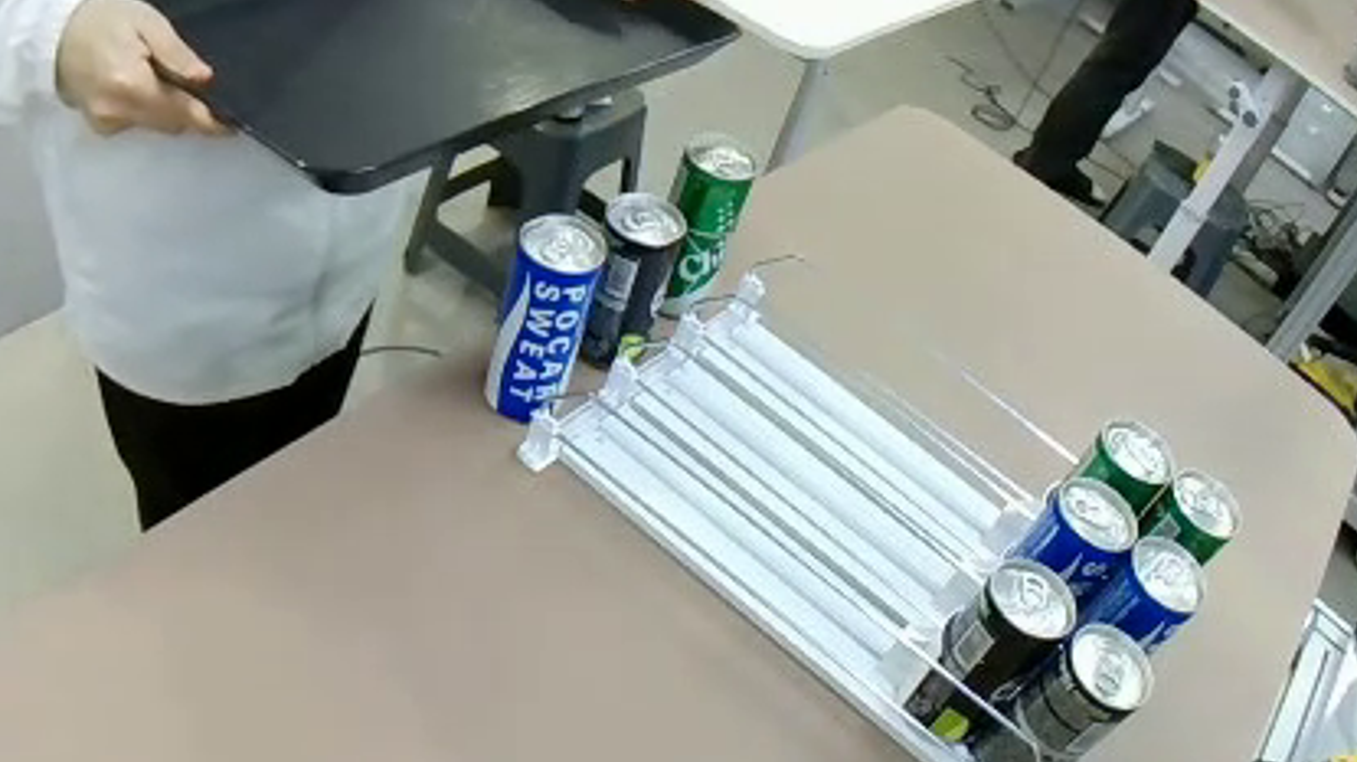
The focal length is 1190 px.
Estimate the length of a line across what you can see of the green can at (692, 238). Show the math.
Actual size ~ 13.5 cm
Endpoints: (665, 312), (730, 137)
Size in pixels = sqrt((730 - 665)**2 + (312 - 137)**2) = 187 px
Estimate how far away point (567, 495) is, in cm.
72.3
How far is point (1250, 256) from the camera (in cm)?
312.3
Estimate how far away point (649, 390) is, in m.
0.791
